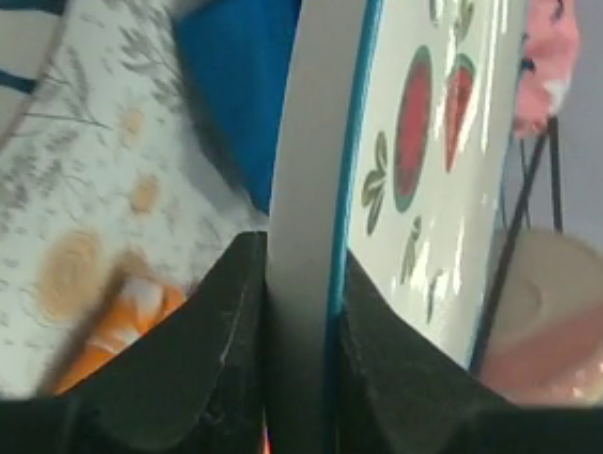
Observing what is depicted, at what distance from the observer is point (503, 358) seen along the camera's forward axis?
0.667 m

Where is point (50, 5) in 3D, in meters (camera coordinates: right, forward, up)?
(-0.083, 0.270, 0.073)

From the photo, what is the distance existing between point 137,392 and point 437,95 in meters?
0.149

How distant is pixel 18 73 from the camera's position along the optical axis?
0.873 ft

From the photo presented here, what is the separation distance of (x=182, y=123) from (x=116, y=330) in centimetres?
10.3

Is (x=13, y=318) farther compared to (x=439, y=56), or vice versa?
(x=13, y=318)

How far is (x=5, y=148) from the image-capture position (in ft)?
0.971

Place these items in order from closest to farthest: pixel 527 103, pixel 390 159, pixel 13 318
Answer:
pixel 390 159
pixel 13 318
pixel 527 103

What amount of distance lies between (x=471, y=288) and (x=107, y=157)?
0.543 ft

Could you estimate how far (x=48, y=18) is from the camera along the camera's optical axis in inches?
10.65

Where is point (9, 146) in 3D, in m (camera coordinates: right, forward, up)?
(-0.104, 0.298, 0.029)

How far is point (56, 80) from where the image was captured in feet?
1.021

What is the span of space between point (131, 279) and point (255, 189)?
0.080m

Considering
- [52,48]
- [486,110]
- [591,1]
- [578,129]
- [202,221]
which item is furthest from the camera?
[578,129]

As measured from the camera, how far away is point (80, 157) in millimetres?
335

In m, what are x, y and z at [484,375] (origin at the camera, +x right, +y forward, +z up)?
(0.142, 0.660, -0.114)

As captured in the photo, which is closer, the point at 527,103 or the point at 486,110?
the point at 486,110

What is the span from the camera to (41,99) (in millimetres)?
306

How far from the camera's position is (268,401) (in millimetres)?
119

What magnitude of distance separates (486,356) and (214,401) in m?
0.621

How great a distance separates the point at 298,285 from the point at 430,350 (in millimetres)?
26

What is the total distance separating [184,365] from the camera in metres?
0.090

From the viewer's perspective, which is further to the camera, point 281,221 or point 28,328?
point 28,328
